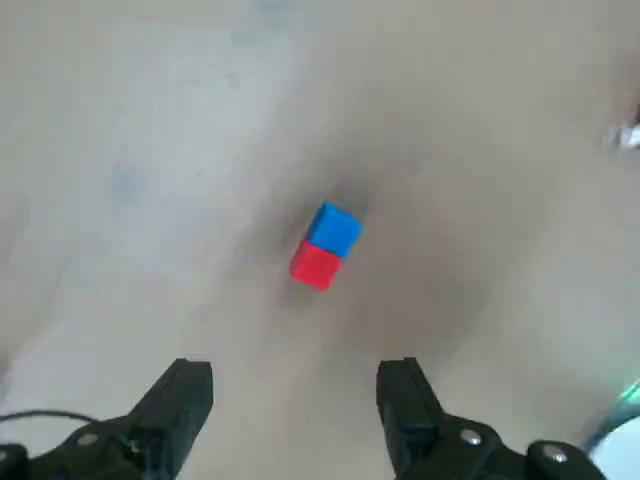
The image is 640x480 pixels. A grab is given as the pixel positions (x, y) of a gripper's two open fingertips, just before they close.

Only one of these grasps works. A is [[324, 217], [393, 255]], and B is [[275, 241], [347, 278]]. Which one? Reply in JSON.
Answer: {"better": "B", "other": "finger_hits_object"}

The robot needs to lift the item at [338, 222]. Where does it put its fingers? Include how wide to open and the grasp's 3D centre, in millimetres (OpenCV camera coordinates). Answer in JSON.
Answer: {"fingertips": [[287, 226], [356, 257]], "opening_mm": 72, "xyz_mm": [-1, -2, 357]}

